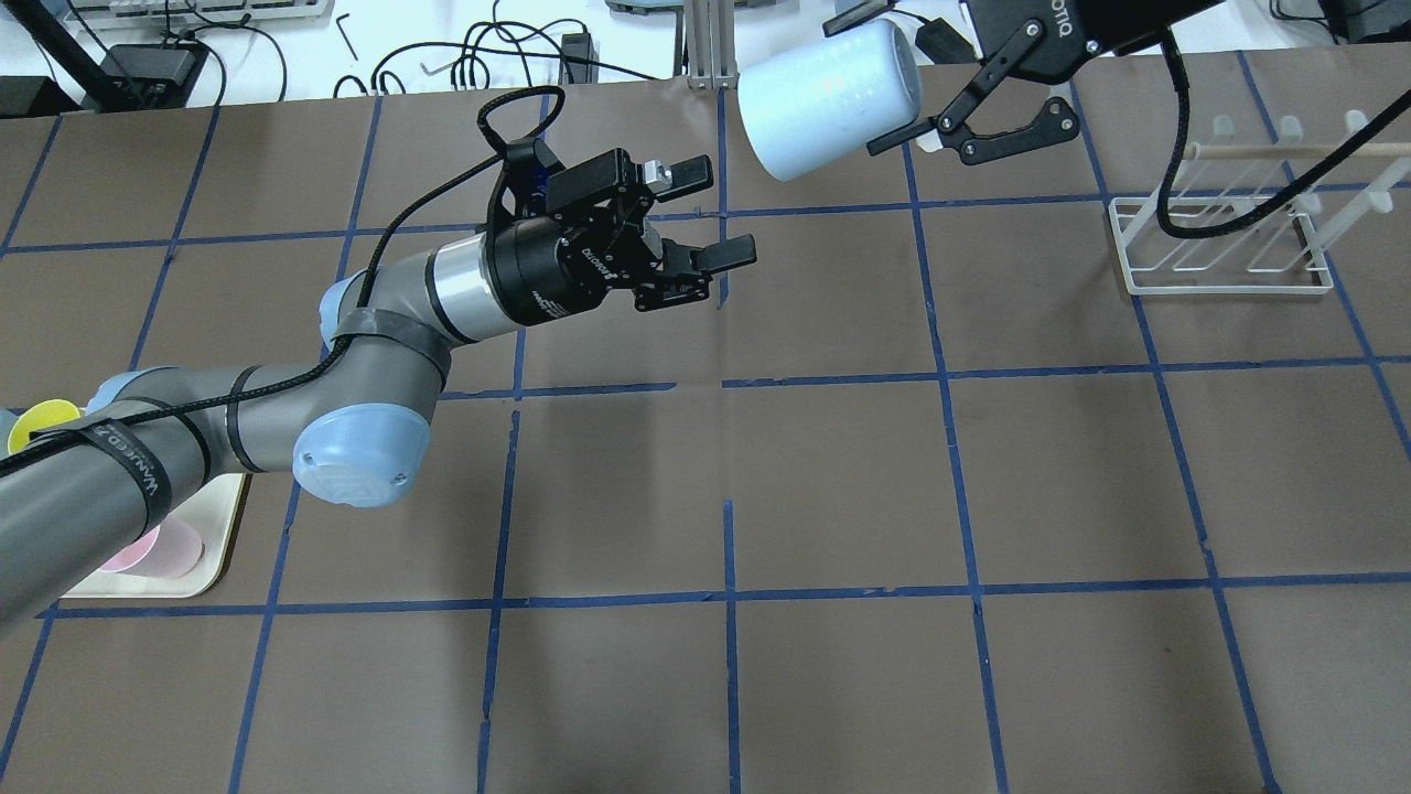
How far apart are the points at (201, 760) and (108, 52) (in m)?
1.13
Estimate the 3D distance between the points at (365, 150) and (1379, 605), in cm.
128.4
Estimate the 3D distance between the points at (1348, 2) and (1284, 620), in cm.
91.4
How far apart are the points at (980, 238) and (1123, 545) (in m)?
0.39
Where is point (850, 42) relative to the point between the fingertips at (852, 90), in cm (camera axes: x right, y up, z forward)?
-0.7, 1.3, -3.1
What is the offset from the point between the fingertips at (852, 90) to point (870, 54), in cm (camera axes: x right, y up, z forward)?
0.2, 0.4, -3.7
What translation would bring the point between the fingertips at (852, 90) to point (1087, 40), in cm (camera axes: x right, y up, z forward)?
10.6, 0.3, -5.6
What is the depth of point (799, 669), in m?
0.75
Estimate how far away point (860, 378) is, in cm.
87.7
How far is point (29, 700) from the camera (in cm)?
77.9
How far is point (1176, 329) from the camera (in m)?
0.88
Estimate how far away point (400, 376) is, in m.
0.52
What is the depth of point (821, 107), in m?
0.42
